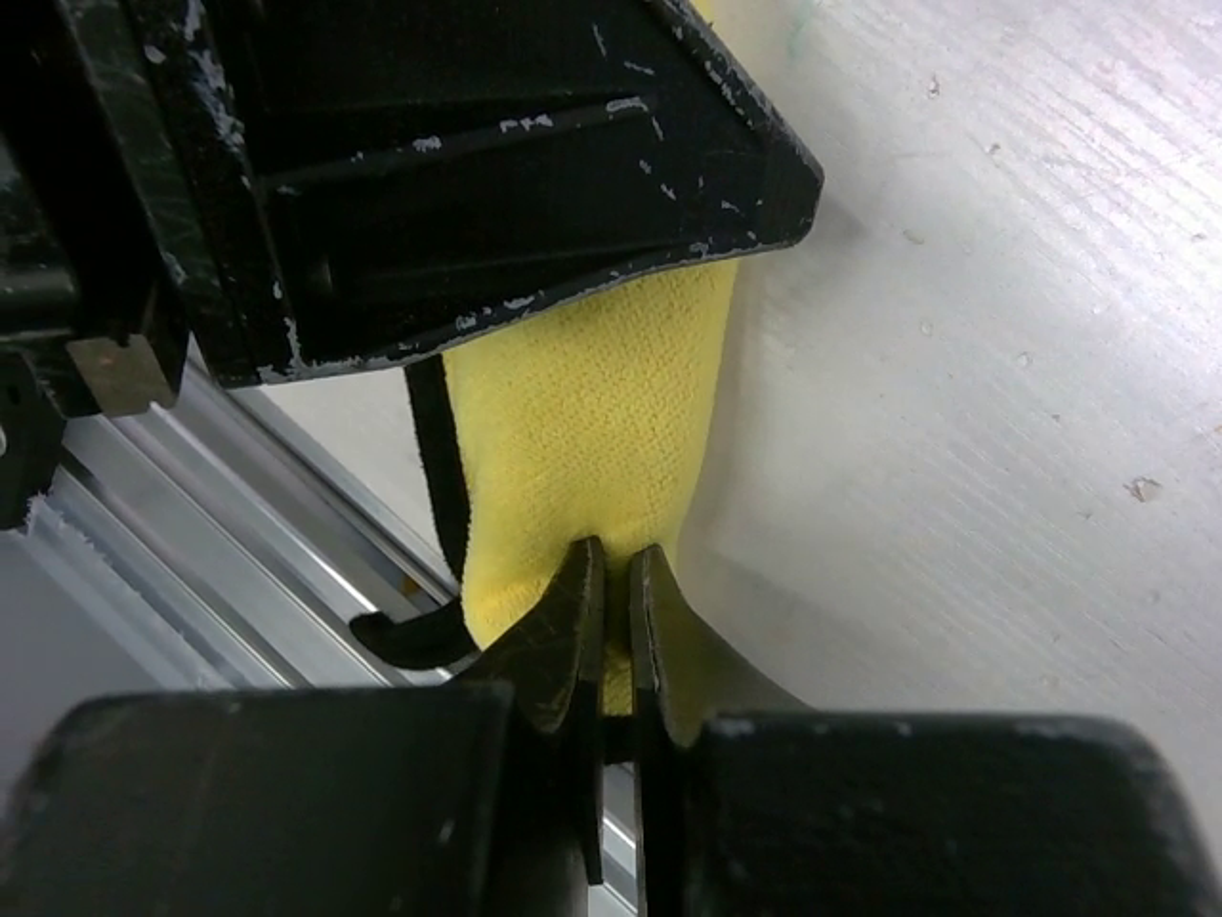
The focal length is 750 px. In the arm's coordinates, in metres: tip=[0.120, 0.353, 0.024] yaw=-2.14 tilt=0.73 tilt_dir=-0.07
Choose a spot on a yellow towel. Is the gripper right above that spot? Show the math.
Yellow towel: pixel (583, 402)
Going straight down, the gripper lands at: (651, 534)
Offset right in the picture ≈ -0.001 m
Offset up in the picture ≈ 0.034 m
Picture right, in the arm's axes = (cos(yaw), sin(yaw)) = (cos(-2.14), sin(-2.14)) = (-0.539, -0.842)
Picture up, in the arm's axes = (-sin(yaw), cos(yaw)) = (0.842, -0.539)
Move = offset right * picture right + offset up * picture up = -0.001 * (-0.539, -0.842) + 0.034 * (0.842, -0.539) = (0.029, -0.017) m
Goal = tip + move = (0.120, 0.353) + (0.029, -0.017) = (0.149, 0.336) m
Distance to move = sqrt(0.029^2 + (-0.017)^2) = 0.034 m
Lined up (within 0.02 m)? 0.034 >= 0.02, so no
